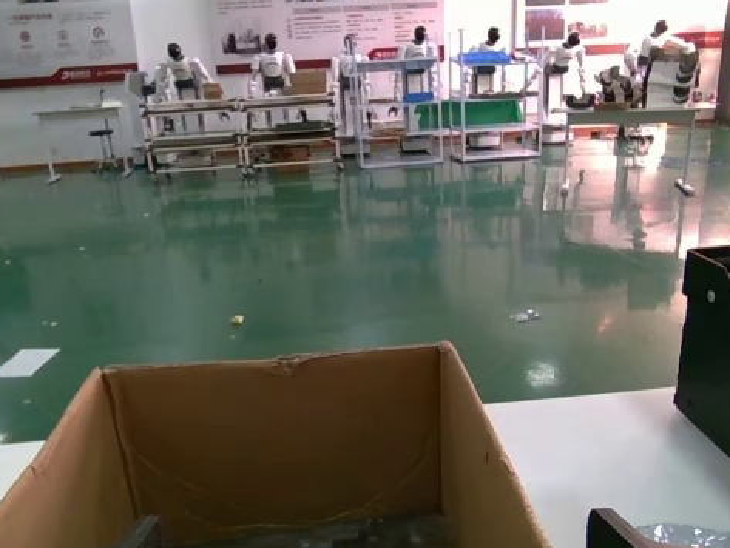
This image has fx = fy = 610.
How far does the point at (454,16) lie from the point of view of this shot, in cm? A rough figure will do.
Roughly 656cm.
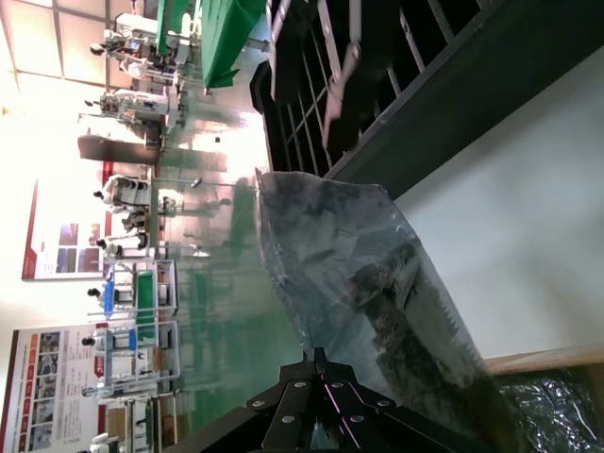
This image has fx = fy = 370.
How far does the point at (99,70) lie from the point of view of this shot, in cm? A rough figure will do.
Roughly 609cm.
